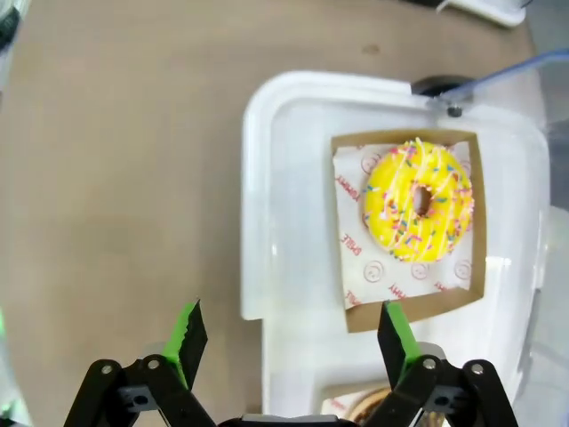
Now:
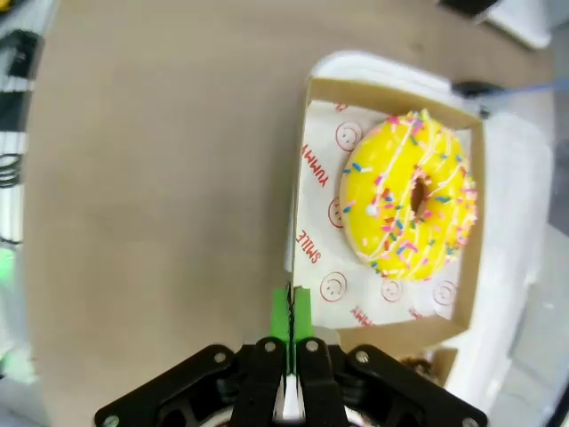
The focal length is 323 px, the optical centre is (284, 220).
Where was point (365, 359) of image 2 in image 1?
on the gripper
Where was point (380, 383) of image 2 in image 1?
on the gripper
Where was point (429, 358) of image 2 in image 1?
hidden
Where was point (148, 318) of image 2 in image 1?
hidden
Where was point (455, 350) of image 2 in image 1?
hidden
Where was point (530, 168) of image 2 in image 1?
[522, 161]
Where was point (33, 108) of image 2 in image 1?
out of view
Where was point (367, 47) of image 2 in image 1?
[315, 62]
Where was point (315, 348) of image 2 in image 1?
on the gripper
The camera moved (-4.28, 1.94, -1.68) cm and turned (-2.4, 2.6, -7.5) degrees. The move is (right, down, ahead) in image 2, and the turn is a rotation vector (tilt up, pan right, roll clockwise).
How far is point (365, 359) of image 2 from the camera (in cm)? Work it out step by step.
In image 1: it moves with the camera, so can't triangulate
Estimated depth: about 9.3 cm
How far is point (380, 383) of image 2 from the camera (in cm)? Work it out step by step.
In image 1: it moves with the camera, so can't triangulate
Estimated depth: about 8.5 cm
